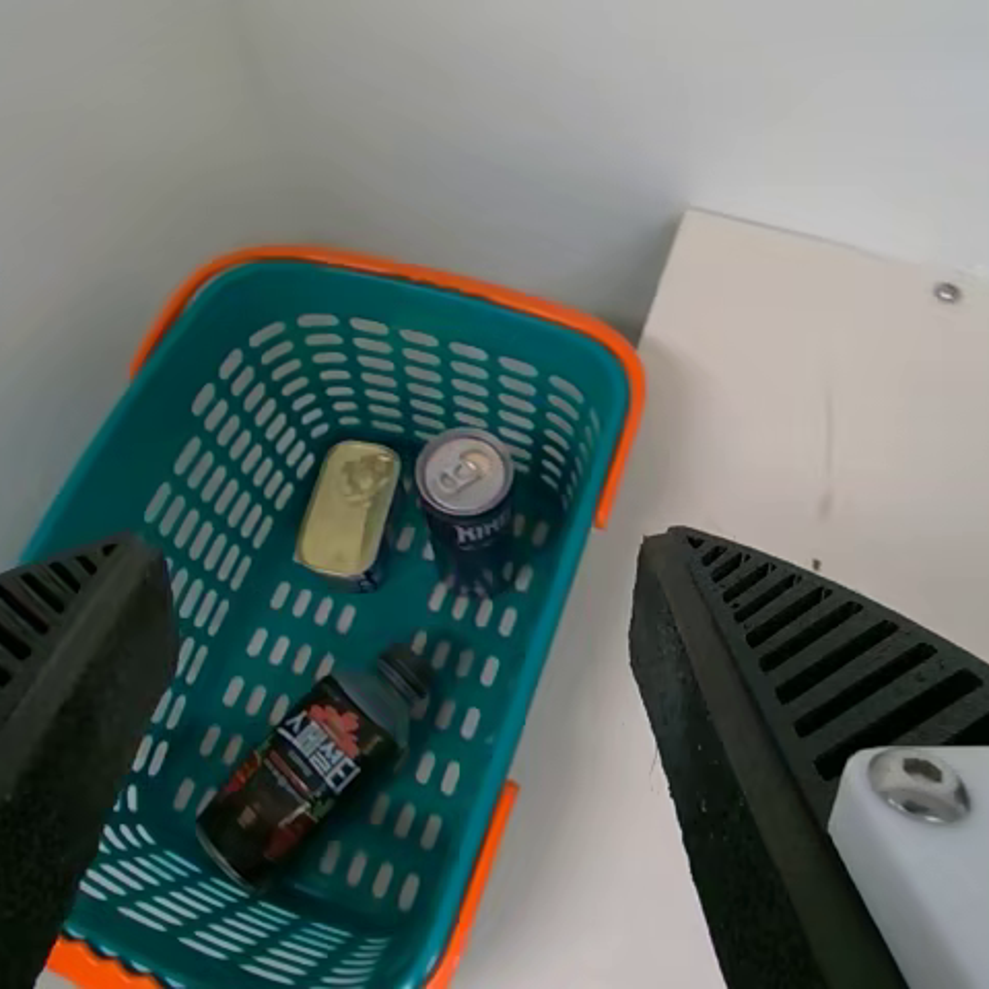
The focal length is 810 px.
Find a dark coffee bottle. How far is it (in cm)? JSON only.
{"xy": [347, 732], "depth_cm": 47.8}
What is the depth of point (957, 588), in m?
0.418
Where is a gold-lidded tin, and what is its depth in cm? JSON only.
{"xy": [343, 544], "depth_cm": 54.8}
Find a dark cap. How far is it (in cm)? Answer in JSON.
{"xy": [402, 668], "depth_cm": 50.8}
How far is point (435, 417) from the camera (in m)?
0.585
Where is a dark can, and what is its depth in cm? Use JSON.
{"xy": [466, 464], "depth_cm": 45.5}
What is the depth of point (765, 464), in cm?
45.8
